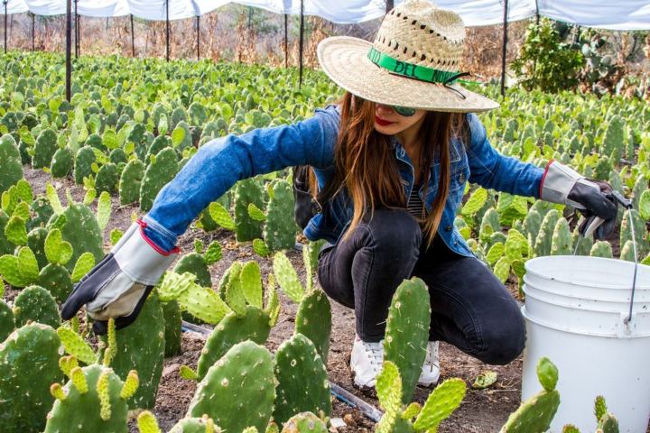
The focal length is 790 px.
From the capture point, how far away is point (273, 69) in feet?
45.5

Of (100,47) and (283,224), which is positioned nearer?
(283,224)

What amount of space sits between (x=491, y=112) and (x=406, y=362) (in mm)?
5088

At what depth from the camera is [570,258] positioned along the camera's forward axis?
83.7 inches

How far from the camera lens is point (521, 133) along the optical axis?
5.78m

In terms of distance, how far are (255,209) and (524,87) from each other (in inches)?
443

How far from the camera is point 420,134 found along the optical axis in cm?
202

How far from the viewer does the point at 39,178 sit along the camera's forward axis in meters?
4.44

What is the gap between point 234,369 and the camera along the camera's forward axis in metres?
1.37

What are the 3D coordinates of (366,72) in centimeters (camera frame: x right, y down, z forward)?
(9, -33, 183)

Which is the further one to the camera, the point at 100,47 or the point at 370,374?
the point at 100,47

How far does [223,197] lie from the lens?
346 cm

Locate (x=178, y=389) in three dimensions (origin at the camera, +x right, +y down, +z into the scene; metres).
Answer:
(-0.37, 0.43, 1.97)

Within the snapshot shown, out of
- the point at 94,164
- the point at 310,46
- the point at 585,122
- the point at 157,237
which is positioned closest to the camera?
the point at 157,237

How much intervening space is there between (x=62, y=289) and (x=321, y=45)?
0.94m

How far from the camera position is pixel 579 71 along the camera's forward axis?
13.3m

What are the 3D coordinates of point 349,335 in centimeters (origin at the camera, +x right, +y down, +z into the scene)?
(8, 37, 247)

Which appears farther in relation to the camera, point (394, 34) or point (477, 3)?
point (477, 3)

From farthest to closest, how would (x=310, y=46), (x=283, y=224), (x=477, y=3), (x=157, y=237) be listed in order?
(x=310, y=46)
(x=477, y=3)
(x=283, y=224)
(x=157, y=237)

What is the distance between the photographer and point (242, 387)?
1.38m

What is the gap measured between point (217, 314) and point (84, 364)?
0.33 m

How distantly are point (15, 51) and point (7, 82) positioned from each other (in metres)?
10.8

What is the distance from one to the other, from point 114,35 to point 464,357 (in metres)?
31.7
